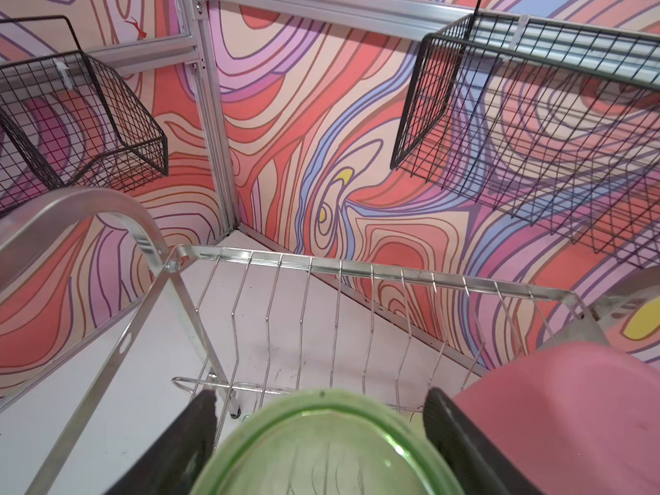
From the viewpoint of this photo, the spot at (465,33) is 0.270 meters away.
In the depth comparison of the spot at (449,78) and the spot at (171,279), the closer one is the spot at (171,279).
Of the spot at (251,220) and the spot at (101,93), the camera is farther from the spot at (251,220).
